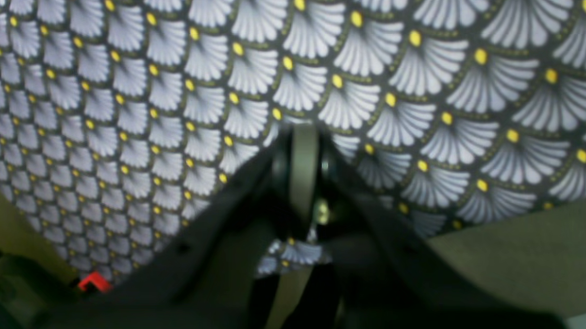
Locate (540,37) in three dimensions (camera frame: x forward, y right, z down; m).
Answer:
(0.105, 0.094, -0.048)

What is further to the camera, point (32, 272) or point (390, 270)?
point (32, 272)

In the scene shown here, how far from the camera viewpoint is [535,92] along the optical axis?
0.11 metres

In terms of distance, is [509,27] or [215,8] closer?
[509,27]

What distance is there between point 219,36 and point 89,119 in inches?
5.14

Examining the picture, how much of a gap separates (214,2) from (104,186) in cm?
18.3

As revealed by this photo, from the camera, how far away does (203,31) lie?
14.8 cm

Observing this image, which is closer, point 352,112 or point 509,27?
point 509,27

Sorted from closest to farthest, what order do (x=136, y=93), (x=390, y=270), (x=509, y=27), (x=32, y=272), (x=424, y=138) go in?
(x=390, y=270)
(x=509, y=27)
(x=424, y=138)
(x=136, y=93)
(x=32, y=272)

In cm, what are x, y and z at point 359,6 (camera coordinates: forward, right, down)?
(12.0, 2.8, -6.7)

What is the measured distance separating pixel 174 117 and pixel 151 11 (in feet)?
0.20

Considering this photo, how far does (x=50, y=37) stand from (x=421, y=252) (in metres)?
0.24

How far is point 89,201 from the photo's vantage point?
10.09 inches

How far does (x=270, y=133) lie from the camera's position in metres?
0.16

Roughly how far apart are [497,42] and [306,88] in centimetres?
8.2

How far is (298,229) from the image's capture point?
0.337 feet

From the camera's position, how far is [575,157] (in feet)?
0.39

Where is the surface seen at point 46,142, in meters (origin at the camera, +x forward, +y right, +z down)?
(0.236, -0.203, -0.018)

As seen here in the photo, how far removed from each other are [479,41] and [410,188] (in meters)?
0.07

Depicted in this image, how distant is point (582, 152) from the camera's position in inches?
4.61

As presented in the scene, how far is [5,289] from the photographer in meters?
0.95

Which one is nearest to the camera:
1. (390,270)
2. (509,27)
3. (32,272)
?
(390,270)

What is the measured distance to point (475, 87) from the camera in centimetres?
11.9
